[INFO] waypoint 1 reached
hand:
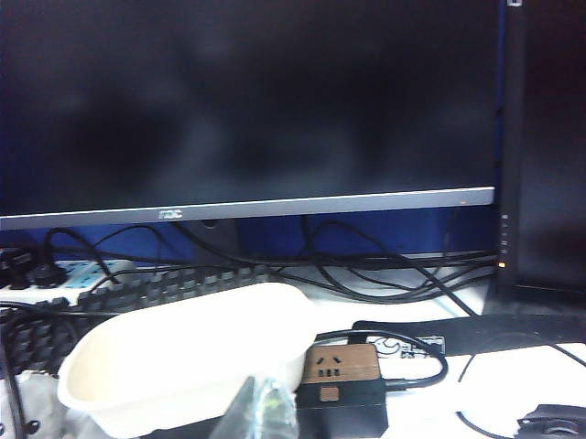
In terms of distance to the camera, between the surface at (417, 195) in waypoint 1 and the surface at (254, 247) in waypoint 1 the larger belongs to the surface at (254, 247) in waypoint 1.
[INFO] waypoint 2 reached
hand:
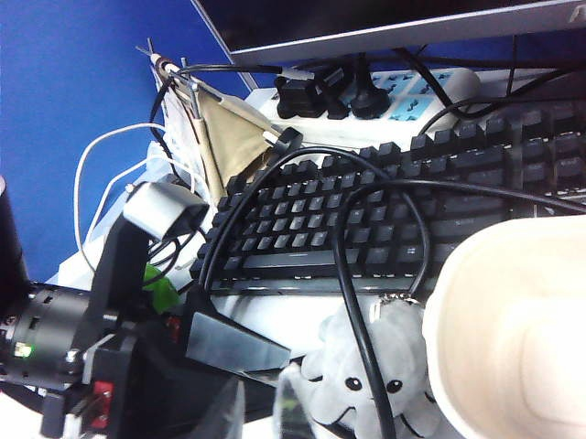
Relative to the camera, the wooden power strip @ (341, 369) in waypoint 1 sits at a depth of 34 cm.
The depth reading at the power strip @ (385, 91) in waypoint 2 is 42 cm.
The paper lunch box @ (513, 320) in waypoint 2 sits 23 cm from the camera.
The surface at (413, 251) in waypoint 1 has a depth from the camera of 58 cm.
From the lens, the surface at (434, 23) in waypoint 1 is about 33 cm away.
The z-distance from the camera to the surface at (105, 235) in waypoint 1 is 61 cm.
